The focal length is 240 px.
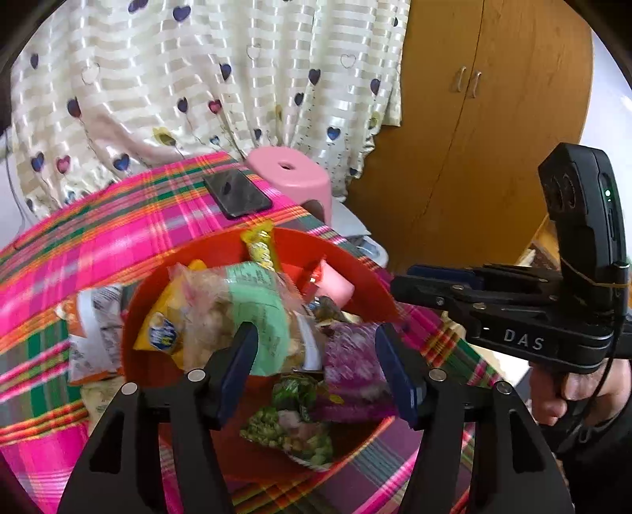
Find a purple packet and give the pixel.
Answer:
(356, 368)

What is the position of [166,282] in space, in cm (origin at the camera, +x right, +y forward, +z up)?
(-13.5, 19.3, -1.5)

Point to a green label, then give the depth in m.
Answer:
(253,312), 0.133 m

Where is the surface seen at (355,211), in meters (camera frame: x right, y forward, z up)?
(0.190, 1.097, 0.249)

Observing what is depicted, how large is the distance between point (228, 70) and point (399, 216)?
2.672ft

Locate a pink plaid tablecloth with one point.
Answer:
(119, 229)

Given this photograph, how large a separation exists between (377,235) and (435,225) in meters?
0.290

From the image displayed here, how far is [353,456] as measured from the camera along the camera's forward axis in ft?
0.476

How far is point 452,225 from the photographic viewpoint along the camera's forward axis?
77.3 centimetres

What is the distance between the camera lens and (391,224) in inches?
38.51

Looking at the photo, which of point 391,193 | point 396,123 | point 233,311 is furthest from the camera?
point 391,193

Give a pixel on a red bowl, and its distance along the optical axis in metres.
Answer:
(356, 269), 0.225 metres

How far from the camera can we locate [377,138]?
0.854m

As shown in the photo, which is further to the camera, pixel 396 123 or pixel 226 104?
pixel 396 123

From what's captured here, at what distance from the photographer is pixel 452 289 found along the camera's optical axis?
0.393ft

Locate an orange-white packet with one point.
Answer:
[95, 328]

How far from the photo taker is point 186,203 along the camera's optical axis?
0.354 m

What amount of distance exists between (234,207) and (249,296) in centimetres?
24.5

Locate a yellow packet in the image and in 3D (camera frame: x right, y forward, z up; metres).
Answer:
(158, 328), at (-0.115, 0.149, -0.047)

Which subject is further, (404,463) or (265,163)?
(265,163)

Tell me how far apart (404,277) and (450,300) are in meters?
0.038

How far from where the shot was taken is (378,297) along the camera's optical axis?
206mm

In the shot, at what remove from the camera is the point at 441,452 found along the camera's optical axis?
0.041 metres
